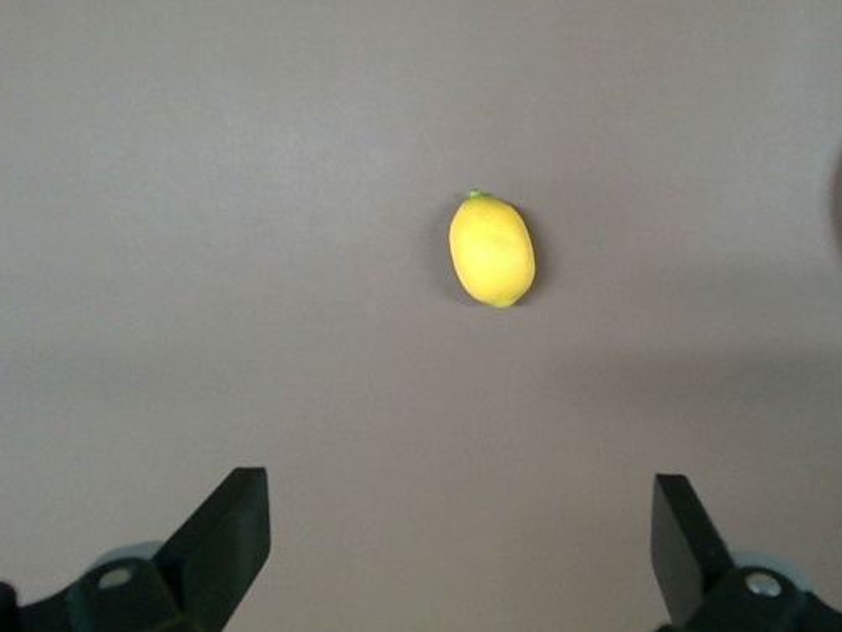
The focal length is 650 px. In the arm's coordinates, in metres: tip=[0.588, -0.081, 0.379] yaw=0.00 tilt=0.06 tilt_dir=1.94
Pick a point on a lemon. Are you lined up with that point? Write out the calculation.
Lemon: pixel (493, 249)
Spot straight below the gripper: (501, 318)
Gap right in the picture ≈ -0.003 m
Gap up in the picture ≈ 0.058 m
Picture right, in the arm's axes = (cos(yaw), sin(yaw)) = (cos(0.00), sin(0.00)) = (1.000, 0.000)
Picture up, in the arm's axes = (-sin(yaw), cos(yaw)) = (0.000, 1.000)
Move = gap right × picture right + gap up × picture up = -0.003 × (1.000, 0.000) + 0.058 × (0.000, 1.000) = (-0.003, 0.058) m
New position = tip + move = (0.588, -0.081) + (-0.003, 0.058) = (0.585, -0.023) m
Distance to move = √((-0.003)² + 0.058²) = 0.058 m
Lined up (within 0.02 m)? 0.058 ≥ 0.02, so no
